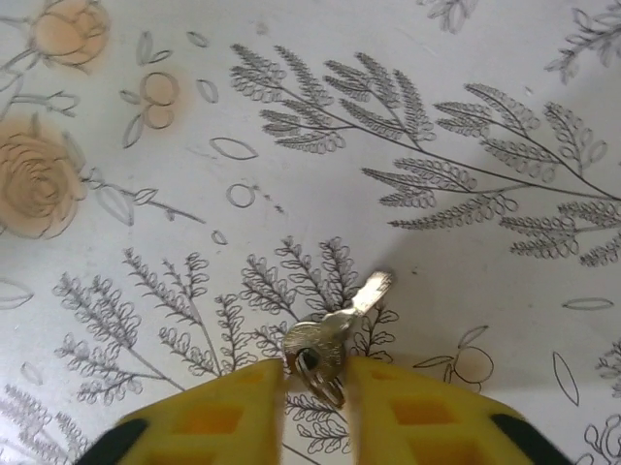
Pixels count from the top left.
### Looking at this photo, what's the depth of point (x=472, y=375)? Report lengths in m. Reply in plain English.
Roughly 0.091 m from the viewpoint.

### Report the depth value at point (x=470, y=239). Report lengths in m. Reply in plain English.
It's 0.088 m away.

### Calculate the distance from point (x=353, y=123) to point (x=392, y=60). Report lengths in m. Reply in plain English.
Straight line: 0.017 m.

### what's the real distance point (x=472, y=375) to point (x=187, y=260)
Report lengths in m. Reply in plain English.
Estimated: 0.075 m.

